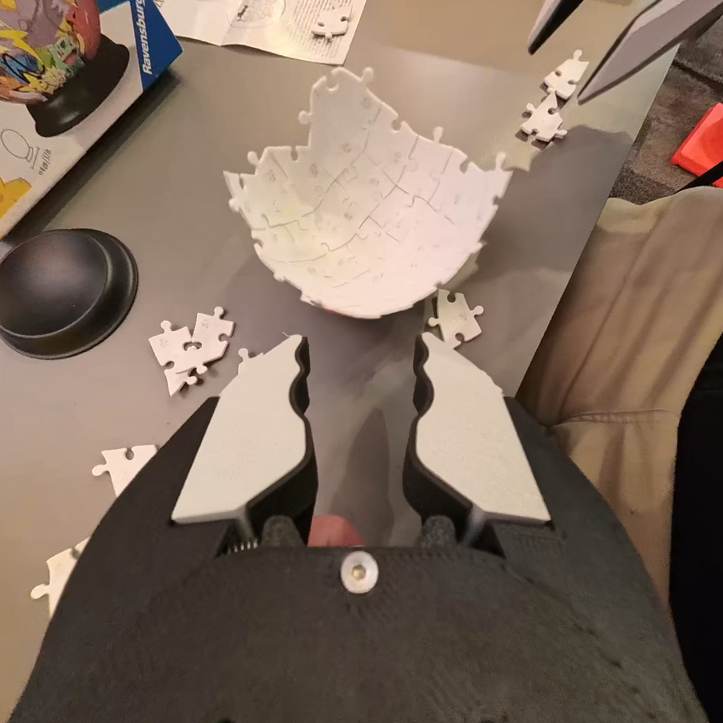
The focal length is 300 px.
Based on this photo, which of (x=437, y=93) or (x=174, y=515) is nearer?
(x=174, y=515)

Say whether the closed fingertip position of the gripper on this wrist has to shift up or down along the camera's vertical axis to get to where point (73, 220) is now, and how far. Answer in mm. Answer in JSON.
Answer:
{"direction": "up", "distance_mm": 87}

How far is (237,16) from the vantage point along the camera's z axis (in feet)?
0.835

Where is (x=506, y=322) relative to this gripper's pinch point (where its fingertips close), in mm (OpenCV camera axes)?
(90, -14, 45)

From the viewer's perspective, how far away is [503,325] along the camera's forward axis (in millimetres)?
188

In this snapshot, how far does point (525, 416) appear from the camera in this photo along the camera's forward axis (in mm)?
84

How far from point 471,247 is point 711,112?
164.2cm

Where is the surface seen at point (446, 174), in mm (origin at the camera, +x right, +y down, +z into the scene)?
(46, -102, 166)

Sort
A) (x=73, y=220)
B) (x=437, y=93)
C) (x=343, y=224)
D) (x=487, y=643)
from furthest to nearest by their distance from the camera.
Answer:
(x=437, y=93) > (x=73, y=220) > (x=343, y=224) > (x=487, y=643)

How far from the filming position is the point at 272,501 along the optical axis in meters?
0.065

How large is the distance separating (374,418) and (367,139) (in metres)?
0.157

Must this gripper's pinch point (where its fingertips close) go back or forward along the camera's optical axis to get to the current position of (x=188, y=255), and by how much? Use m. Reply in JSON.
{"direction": "forward", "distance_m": 0.060}

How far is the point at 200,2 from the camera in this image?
26.0 cm

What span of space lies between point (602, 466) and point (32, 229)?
39.6cm

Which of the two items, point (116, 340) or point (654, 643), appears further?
point (116, 340)

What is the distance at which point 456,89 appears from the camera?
233 mm

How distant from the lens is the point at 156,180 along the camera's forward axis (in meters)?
0.217

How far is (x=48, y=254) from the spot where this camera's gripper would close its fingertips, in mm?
208

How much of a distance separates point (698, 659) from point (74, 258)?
0.376 meters

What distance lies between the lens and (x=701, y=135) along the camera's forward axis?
102.2cm

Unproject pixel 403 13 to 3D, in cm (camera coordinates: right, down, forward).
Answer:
(3.5, -29.1, 25.4)

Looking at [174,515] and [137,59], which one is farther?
[137,59]

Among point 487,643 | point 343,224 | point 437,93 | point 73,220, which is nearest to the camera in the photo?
point 487,643

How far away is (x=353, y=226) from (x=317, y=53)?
0.590ft

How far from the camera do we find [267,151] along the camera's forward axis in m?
0.158

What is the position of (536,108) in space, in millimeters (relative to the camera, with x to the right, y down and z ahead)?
(132, -190, 228)

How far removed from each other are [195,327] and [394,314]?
0.124 metres
